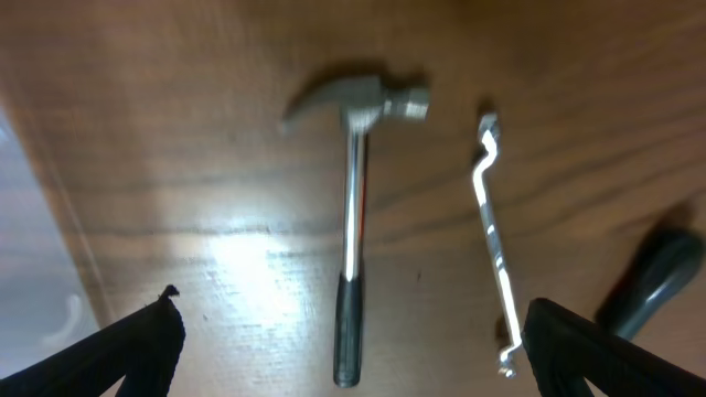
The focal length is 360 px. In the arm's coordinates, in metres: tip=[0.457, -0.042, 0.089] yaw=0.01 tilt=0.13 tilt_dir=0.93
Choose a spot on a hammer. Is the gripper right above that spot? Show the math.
Hammer: at (352, 221)
Going straight down, the gripper lands at: (336, 202)
Offset right in the picture: about 0.009 m
Offset up in the picture: about -0.010 m
Picture right, in the arm's axes = (cos(yaw), sin(yaw)) = (cos(0.01), sin(0.01)) = (1.000, 0.010)
Picture up, in the arm's axes = (-sin(yaw), cos(yaw)) = (-0.010, 1.000)
Move = offset right * picture right + offset up * picture up = 0.009 * (1.000, 0.010) + (-0.010) * (-0.010, 1.000) = (0.009, -0.010) m
Target = tip + move = (0.457, -0.042) + (0.009, -0.010) = (0.466, -0.052) m
Length of the move = sqrt(0.009^2 + (-0.010)^2) = 0.013 m
Lined up (within 0.02 m)? 0.013 < 0.02, so yes
